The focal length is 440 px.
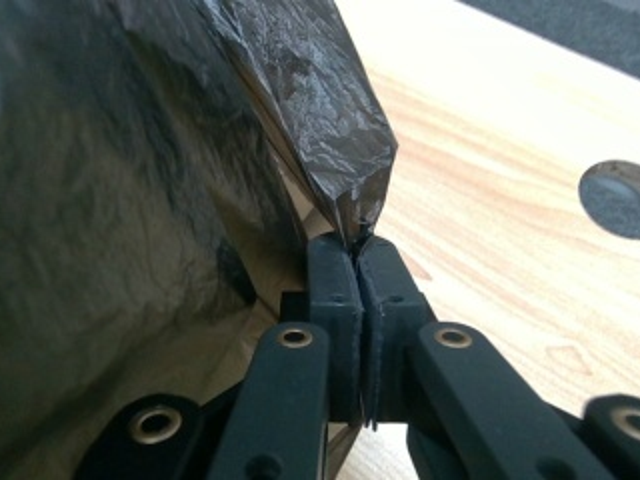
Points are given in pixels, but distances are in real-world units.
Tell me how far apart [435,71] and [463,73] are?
18 millimetres

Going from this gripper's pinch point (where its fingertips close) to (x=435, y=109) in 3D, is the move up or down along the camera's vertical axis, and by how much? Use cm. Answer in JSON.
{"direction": "up", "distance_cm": 8.7}

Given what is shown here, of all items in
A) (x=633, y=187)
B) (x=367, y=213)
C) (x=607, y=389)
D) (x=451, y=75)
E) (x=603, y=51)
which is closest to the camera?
(x=367, y=213)

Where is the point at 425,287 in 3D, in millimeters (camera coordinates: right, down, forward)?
(54, 24, 226)

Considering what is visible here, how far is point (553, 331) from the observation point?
0.22 metres

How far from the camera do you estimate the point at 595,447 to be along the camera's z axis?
5.4 cm

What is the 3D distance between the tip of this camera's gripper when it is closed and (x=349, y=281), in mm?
23

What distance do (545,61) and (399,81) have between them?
0.315ft

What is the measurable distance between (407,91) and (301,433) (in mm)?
258

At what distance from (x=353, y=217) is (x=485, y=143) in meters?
0.18

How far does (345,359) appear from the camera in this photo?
81 millimetres

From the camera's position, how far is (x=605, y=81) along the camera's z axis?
0.28 m

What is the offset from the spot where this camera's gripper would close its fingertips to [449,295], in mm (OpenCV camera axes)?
(60, 22, 111)

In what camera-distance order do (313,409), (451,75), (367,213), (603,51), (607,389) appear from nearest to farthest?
(313,409), (367,213), (607,389), (451,75), (603,51)

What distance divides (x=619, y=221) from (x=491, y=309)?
9.2 centimetres

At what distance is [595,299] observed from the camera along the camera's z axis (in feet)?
0.73

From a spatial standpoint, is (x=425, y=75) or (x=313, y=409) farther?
(x=425, y=75)

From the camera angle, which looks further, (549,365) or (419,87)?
(419,87)

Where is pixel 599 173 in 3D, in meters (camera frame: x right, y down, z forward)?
(0.160, -0.039, 0.252)

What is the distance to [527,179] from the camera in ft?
0.82

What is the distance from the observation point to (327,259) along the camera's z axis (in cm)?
10.1

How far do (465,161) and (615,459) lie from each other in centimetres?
22.1

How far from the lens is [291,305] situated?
0.296ft

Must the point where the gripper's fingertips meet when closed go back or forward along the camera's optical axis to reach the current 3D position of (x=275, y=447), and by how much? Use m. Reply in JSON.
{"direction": "back", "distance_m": 0.063}

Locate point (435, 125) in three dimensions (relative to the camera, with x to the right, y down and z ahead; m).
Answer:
(0.069, -0.070, 0.264)

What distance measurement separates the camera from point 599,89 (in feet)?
0.89

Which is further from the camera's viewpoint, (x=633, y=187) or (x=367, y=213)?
(x=633, y=187)
